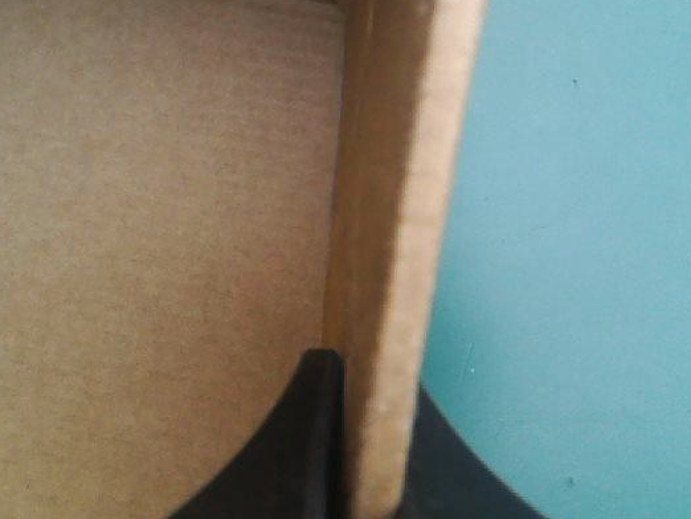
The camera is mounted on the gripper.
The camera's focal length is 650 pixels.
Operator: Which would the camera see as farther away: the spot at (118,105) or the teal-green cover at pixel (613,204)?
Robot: The teal-green cover at pixel (613,204).
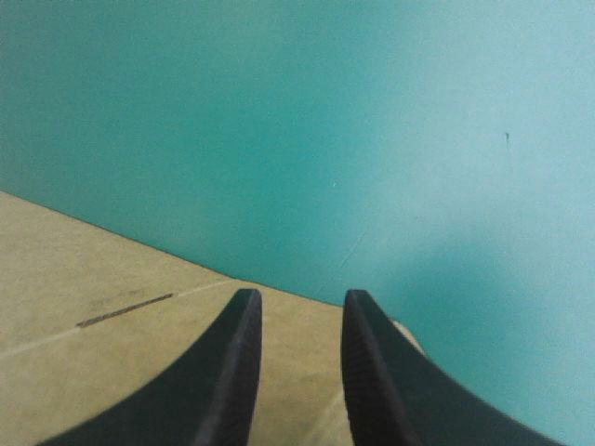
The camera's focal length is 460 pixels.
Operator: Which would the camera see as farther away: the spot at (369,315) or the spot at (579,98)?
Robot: The spot at (579,98).
